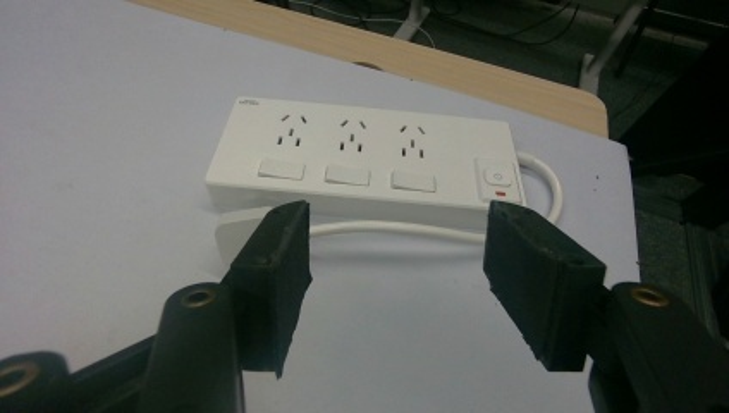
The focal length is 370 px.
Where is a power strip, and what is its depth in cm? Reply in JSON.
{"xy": [391, 166], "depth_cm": 25.9}
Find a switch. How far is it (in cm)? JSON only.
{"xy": [408, 181], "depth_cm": 25.0}
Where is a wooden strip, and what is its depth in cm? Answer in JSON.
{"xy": [547, 98], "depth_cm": 39.4}
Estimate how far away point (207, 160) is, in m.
0.282
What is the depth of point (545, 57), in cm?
161.8
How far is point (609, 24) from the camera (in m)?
1.829
